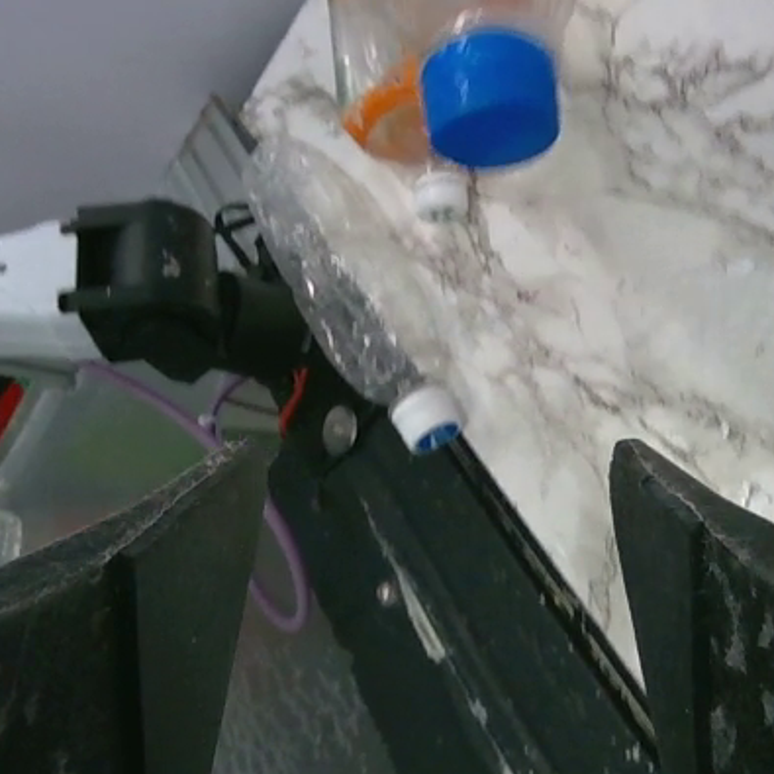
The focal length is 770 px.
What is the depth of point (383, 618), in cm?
41.2
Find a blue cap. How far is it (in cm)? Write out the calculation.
Pixel: (486, 87)
Endpoints: (483, 28), (496, 166)
Span in pixels = √((496 − 483)² + (166 − 28)²) = 139 px
Physical span ≈ 2.9 cm
Depth = focal length × physical span ÷ span in pixels = 770 × 2.9 ÷ 139 = 16.1 cm
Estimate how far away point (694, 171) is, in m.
0.347
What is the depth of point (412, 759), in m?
0.380
